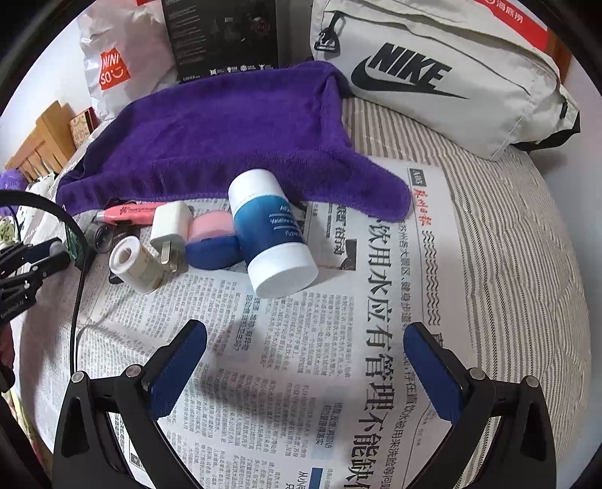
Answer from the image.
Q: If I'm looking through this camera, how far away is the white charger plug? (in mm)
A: 133 millimeters
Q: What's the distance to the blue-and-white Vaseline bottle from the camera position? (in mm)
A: 109 millimeters
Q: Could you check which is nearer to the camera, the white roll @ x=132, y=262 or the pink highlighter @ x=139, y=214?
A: The white roll
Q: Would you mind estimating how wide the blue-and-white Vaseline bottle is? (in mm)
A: 33 millimeters
